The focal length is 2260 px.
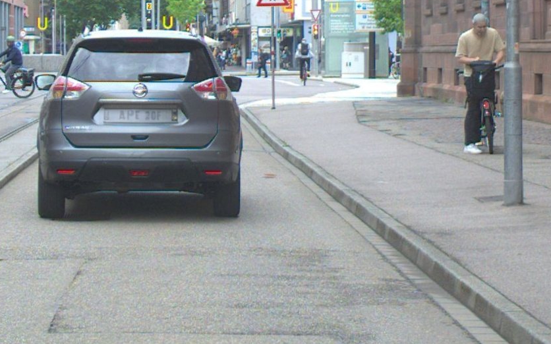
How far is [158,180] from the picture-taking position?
1901cm

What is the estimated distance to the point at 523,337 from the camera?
12049mm

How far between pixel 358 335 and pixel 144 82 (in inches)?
286

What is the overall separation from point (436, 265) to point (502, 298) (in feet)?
9.24

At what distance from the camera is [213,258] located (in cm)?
1643

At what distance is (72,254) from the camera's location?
54.8 feet

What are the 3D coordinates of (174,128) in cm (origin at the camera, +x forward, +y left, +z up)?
(1906, 85, 36)

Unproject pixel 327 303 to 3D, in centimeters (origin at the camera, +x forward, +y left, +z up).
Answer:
(1363, -31, -78)

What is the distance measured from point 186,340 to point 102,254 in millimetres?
4793

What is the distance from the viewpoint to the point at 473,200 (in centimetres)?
2123

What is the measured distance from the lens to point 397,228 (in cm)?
1890

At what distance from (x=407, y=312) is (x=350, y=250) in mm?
4183

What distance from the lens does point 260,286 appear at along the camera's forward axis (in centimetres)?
1466

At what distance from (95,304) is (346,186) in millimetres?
11867

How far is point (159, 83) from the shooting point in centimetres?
1910

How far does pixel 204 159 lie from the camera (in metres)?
19.1

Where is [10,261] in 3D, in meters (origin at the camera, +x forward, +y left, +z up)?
(16.26, 1.91, -0.64)
